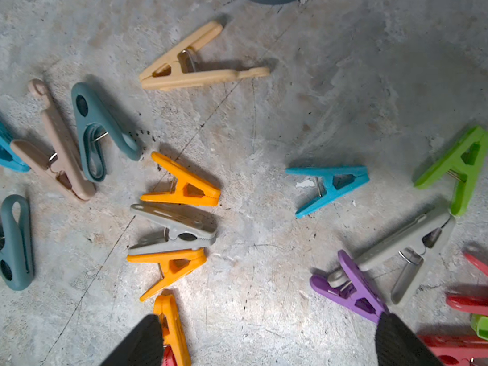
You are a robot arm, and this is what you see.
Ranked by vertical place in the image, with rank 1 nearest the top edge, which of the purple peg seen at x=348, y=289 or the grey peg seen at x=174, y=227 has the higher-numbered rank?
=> The purple peg.
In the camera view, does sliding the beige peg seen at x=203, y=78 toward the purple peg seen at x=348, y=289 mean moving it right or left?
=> Right.
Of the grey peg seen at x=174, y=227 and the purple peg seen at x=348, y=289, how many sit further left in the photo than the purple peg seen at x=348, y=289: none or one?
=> One.
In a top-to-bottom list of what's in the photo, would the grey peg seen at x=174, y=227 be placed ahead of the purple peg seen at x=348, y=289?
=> Yes.
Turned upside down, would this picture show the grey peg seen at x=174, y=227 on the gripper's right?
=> Yes.
